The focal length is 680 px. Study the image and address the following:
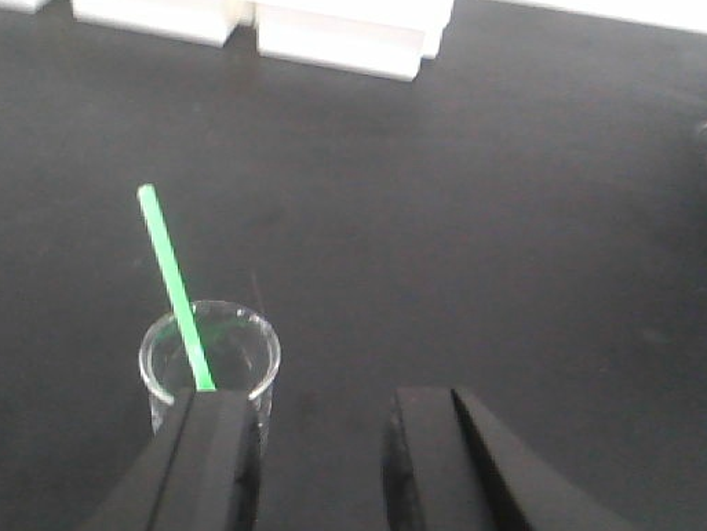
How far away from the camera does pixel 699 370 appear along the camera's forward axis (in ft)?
1.147

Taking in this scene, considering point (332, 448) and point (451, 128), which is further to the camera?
point (451, 128)

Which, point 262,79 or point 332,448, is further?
point 262,79

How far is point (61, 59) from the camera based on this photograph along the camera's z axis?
49.8cm

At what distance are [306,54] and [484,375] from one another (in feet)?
1.053

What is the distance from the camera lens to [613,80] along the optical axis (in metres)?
0.583

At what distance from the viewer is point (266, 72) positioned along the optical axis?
1.715 feet

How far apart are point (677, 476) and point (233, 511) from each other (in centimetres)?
27.4

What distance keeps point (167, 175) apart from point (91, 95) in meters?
0.108

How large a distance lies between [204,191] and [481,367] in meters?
0.192

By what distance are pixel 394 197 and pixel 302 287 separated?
4.00 inches

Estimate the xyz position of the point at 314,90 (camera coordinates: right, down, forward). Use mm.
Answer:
(-29, -132, 512)

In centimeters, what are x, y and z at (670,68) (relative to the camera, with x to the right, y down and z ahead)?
(27.7, -17.3, 61.5)

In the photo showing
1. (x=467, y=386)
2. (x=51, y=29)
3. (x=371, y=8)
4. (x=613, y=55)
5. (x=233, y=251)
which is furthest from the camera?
(x=613, y=55)

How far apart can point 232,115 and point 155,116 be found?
0.172 feet

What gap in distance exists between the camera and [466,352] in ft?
1.110

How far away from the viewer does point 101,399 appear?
0.955ft

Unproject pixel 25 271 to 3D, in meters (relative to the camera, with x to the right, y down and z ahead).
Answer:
(-0.166, 0.003, 0.340)

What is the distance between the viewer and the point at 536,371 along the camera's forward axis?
33.5 centimetres

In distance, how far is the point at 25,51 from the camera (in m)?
0.501

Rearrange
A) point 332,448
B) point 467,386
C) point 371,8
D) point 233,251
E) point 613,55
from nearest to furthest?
point 332,448, point 467,386, point 233,251, point 371,8, point 613,55

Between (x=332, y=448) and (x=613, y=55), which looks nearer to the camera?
(x=332, y=448)

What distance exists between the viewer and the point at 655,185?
0.472 metres
